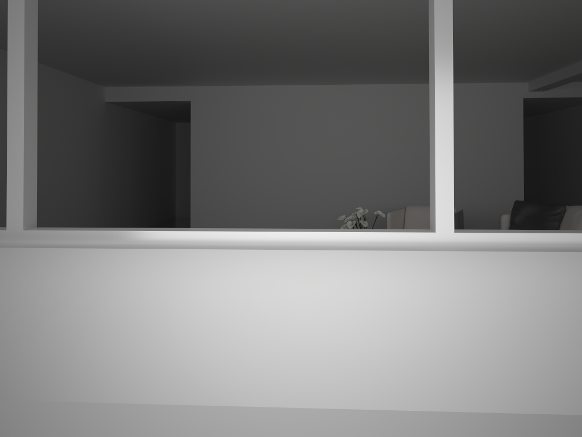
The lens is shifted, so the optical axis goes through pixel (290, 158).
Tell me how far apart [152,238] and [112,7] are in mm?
2496

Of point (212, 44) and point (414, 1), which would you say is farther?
point (212, 44)

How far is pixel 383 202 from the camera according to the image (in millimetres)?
7837

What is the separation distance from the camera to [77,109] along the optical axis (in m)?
7.18

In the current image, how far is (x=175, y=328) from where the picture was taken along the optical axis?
2573 millimetres

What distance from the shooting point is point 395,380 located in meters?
2.51

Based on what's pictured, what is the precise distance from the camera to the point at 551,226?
536cm

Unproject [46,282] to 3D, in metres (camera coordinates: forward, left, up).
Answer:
(2.61, 1.28, -0.65)

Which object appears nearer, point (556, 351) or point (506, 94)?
point (556, 351)

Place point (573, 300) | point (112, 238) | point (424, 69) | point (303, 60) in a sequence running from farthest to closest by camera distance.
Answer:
1. point (424, 69)
2. point (303, 60)
3. point (573, 300)
4. point (112, 238)

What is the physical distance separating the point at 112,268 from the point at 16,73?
1060mm

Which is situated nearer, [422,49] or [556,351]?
[556,351]

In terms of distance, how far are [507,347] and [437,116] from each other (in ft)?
4.03

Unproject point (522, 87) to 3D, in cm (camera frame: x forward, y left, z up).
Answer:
(775, -358, 110)

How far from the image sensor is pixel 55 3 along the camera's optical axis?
3922 millimetres

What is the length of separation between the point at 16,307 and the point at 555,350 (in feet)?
9.02

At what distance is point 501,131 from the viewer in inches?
305

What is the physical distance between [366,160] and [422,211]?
5.43 ft

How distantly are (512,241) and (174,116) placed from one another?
9.09 metres

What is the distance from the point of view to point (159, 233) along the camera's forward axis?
2265 mm

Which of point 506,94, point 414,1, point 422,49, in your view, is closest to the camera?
point 414,1

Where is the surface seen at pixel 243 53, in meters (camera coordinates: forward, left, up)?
(5.71, 0.54, 1.19)

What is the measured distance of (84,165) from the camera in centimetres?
740
